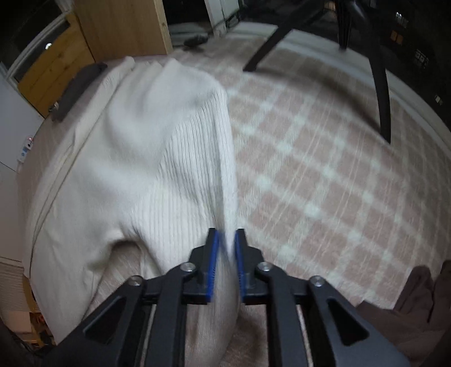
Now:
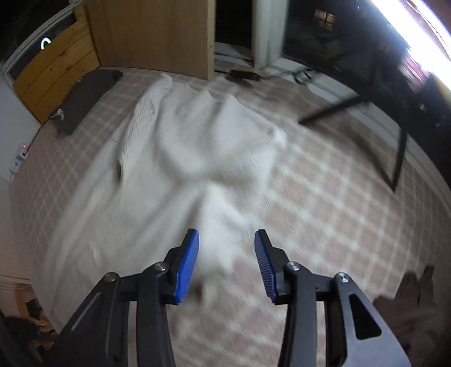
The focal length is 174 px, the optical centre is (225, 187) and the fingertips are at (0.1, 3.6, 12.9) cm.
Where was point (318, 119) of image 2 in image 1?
[260, 61]
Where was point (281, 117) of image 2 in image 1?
[223, 68]
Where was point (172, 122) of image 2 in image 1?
[124, 93]
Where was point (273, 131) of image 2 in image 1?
[203, 79]
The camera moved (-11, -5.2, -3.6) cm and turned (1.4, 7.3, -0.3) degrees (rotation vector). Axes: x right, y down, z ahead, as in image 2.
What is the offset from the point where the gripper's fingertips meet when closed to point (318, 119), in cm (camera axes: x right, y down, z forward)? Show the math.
In image 1: (260, 61)
Lens distortion: too large to triangulate
Estimated depth ≈ 20.9 cm
Right of the camera ≈ 13.2 cm
Down from the camera ≈ -9.8 cm
From the fingertips = (right, down, depth) − fingertips = (13.2, -9.8, 20.9) − (0.1, 3.6, 12.9) = (13.1, -13.4, 8.0) cm
Between the fingers? no
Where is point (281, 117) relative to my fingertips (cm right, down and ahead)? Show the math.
In image 1: (223, 68)
Lens distortion: too large to triangulate
Estimated depth ≈ 22.1 cm
Right of the camera ≈ 7.9 cm
Down from the camera ≈ -9.9 cm
From the fingertips = (right, down, depth) − fingertips = (7.9, -9.9, 22.1) − (0.1, 3.6, 12.9) = (7.8, -13.5, 9.2) cm
Between the fingers? no
